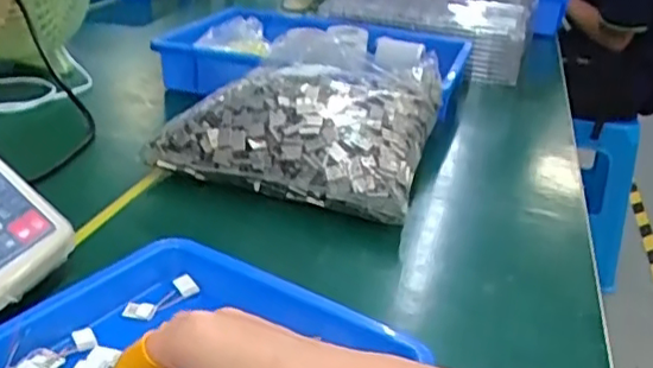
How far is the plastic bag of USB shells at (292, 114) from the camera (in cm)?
66.1
